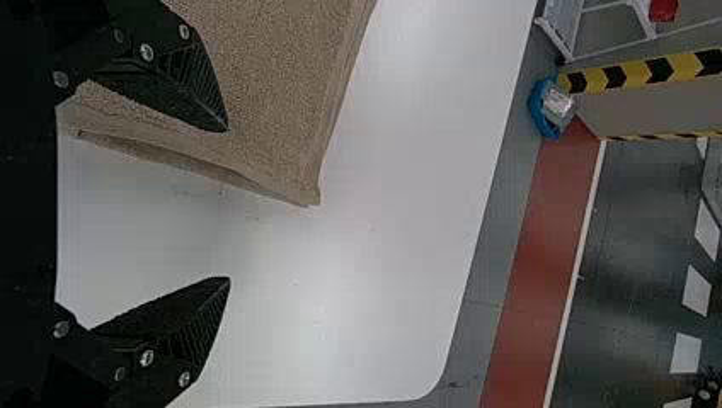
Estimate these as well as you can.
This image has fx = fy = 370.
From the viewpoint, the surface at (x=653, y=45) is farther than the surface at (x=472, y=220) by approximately 1.38 m.
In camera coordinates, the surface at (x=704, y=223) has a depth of 5.55 m.
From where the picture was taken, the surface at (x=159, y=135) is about 0.20 m away.
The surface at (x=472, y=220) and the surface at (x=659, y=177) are 4.49 m apart.
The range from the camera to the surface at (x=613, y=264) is 3.16 m.
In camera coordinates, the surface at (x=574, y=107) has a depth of 2.05 m.
